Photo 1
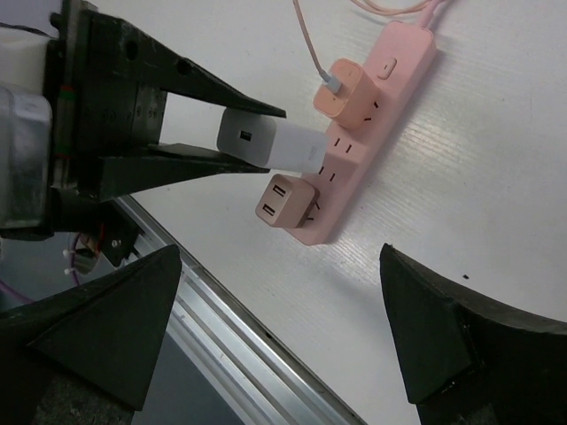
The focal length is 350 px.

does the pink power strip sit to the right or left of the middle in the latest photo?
Right.
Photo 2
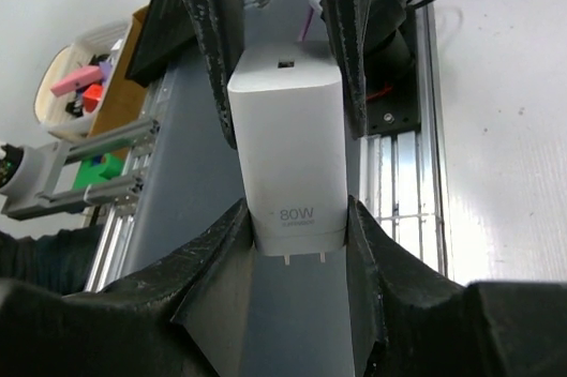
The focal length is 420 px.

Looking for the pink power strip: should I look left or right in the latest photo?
Left.
